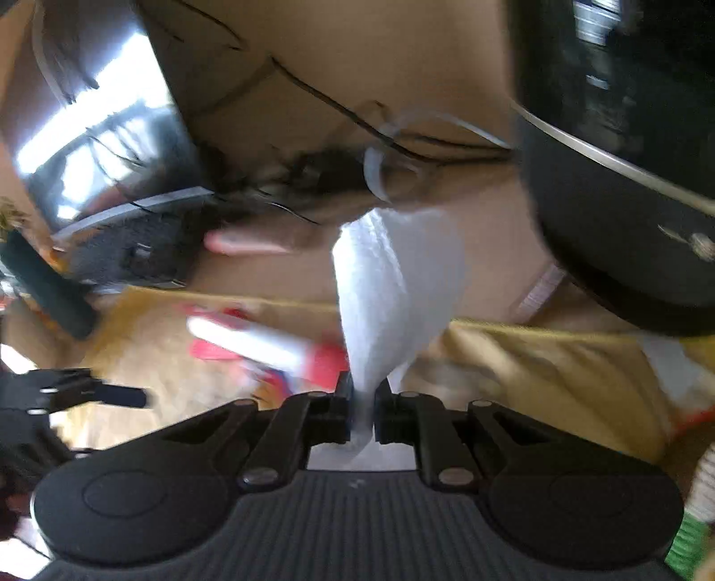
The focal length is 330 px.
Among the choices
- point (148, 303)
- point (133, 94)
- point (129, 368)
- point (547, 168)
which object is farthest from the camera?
point (148, 303)

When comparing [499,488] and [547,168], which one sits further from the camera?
[547,168]

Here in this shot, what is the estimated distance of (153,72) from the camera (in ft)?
0.675

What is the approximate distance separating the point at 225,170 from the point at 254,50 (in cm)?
19.2

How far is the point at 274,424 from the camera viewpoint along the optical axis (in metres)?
0.074

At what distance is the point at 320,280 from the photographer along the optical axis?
0.302 metres

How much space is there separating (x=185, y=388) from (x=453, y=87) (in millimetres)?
395

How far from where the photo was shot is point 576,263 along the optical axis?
0.159 meters

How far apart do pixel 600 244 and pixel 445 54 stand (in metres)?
0.251

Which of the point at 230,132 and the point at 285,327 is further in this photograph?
the point at 230,132

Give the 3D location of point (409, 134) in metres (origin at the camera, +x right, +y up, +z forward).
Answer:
(0.051, 0.157, 0.290)

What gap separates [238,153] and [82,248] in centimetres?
41.2

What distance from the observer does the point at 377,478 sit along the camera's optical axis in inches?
2.09

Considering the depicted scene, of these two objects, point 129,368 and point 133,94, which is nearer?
point 133,94

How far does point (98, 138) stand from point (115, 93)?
0.304ft

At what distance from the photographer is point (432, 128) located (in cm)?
29.1

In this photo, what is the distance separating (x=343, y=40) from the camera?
27.2cm

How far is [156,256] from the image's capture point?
1.252ft

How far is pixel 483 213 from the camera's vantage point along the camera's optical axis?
0.965ft

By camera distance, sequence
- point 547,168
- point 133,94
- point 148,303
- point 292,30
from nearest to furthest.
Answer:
point 547,168 < point 133,94 < point 292,30 < point 148,303

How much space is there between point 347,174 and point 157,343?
0.288 metres

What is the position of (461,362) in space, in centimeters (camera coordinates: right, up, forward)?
(6.9, -4.2, 21.0)

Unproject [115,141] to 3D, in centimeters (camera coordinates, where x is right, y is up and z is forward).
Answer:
(-28.4, 18.5, 28.3)
